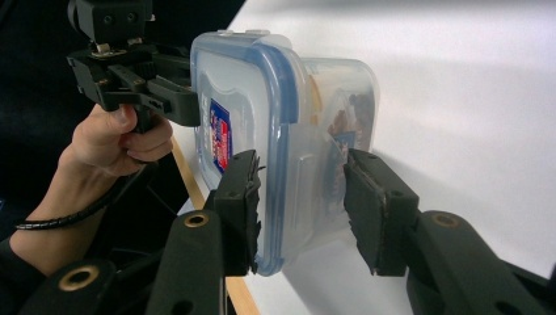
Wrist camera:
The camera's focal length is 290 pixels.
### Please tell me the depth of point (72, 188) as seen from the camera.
Its depth is about 12.0 in.

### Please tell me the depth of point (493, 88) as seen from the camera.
Its depth is about 5.5 in.

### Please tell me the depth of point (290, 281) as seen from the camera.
Its depth is about 6.9 in.

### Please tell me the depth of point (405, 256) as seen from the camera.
Its depth is about 2.9 in.

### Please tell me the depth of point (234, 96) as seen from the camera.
Its depth is about 5.3 in.

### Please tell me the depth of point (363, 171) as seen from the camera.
Its depth is about 3.5 in.

